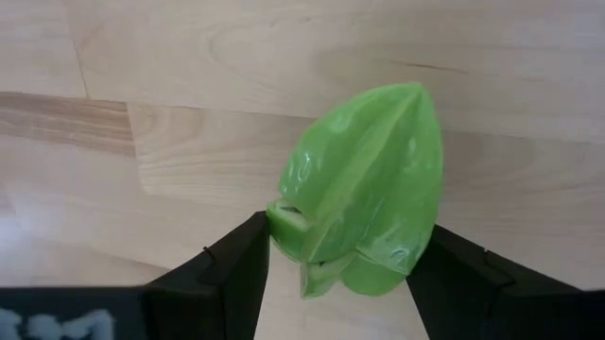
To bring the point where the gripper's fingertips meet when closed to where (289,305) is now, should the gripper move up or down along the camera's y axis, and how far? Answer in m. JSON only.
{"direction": "down", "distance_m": 0.052}

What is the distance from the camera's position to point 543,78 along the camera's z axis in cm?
9.6

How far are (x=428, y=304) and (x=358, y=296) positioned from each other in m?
0.069

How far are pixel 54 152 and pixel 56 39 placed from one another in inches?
2.38

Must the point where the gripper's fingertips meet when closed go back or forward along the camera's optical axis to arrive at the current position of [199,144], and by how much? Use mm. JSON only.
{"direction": "forward", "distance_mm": 29}

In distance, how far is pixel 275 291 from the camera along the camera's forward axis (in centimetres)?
15.9

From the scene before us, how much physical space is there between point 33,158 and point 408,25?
20.2 cm

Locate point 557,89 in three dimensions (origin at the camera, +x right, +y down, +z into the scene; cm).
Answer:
(8.0, -2.6, 9.6)

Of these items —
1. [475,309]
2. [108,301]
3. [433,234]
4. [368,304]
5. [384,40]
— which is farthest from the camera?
[368,304]

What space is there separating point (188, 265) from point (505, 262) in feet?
0.230

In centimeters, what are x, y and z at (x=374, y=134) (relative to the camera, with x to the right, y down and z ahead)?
(1.8, -1.0, 7.8)

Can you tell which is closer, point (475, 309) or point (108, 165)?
point (475, 309)

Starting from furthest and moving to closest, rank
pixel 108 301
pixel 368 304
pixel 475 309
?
pixel 368 304 > pixel 475 309 > pixel 108 301

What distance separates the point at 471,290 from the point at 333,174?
0.041 metres

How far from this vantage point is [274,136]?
127mm

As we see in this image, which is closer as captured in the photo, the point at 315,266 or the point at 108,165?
the point at 315,266

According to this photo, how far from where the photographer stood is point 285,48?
0.371 feet

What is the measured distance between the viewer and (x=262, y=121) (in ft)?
0.414

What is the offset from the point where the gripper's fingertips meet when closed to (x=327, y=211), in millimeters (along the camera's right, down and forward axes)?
(-4, -8, -27)

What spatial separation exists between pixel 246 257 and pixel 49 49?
145 mm

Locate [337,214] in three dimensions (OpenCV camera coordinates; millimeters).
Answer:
(9, 11, 78)

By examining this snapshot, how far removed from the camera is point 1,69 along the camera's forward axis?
5.97 inches

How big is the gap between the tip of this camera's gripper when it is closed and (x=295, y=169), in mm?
31

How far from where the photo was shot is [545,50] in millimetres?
94

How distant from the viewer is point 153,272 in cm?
17.9

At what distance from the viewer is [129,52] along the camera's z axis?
5.12 inches

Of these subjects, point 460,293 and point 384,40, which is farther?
point 384,40
